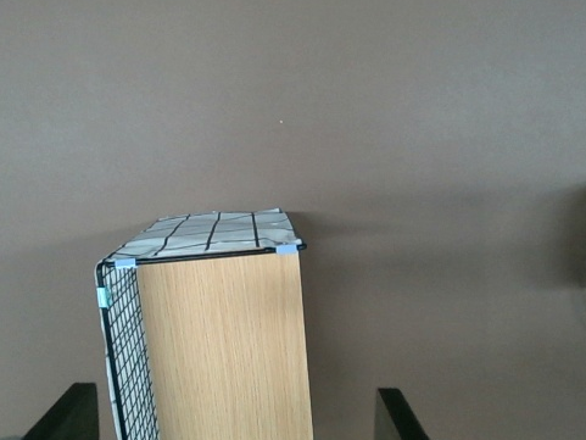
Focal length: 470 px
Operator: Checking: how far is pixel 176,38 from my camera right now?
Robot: It's about 54.6 centimetres away.
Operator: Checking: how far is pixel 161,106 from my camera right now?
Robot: It's about 55.2 centimetres away.
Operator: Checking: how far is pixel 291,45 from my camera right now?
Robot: It's about 55.8 centimetres away.
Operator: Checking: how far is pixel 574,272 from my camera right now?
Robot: It's about 61.7 centimetres away.
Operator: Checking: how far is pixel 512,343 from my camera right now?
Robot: It's about 62.1 centimetres away.
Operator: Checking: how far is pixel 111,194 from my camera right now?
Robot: It's about 55.8 centimetres away.
